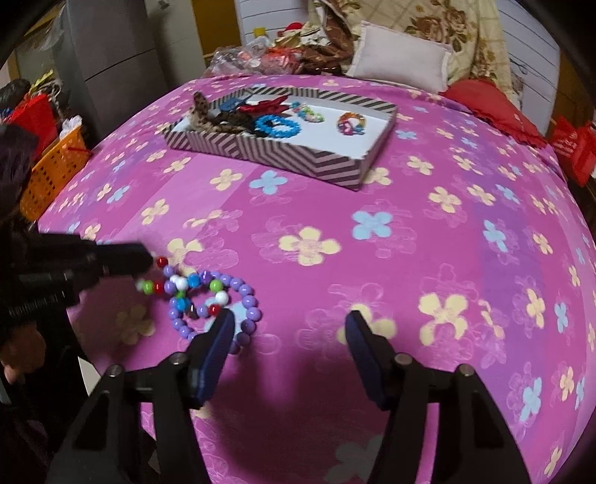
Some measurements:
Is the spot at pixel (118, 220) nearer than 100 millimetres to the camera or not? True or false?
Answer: false
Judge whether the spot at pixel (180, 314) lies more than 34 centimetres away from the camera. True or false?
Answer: false
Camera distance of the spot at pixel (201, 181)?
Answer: 24.7 centimetres
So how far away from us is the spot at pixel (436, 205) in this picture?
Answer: 19.1 centimetres
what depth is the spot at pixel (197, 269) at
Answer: 17.3 centimetres
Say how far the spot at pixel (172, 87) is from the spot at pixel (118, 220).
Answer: 180.2 centimetres
